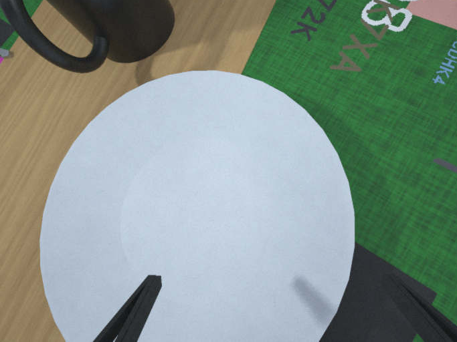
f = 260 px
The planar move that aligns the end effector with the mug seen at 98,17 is 10 cm left and 12 cm up.
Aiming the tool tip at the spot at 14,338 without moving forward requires 16 cm left and 8 cm down.
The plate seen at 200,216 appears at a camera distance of 16 cm.
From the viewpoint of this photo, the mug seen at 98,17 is 16 cm away.
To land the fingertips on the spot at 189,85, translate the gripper 5 cm left, 8 cm up and 9 cm forward.
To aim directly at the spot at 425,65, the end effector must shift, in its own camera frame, up.
